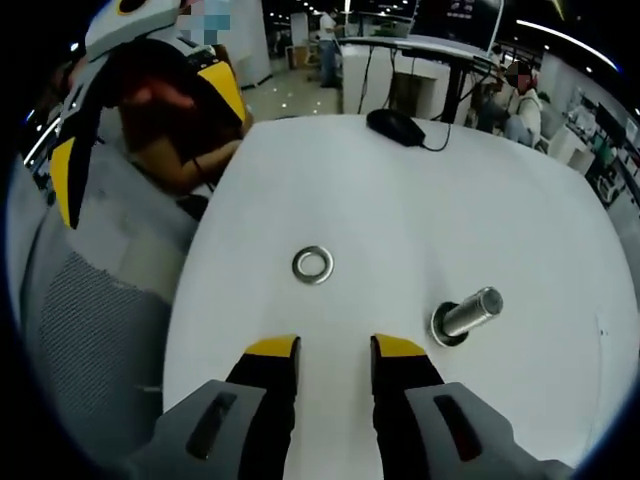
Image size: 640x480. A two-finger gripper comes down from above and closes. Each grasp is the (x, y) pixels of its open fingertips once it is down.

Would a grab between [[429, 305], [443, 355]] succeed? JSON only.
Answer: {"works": false, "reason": "misses"}

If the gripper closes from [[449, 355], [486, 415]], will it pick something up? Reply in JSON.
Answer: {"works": false, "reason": "misses"}

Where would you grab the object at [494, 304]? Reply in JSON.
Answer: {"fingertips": [[460, 288], [469, 347]]}

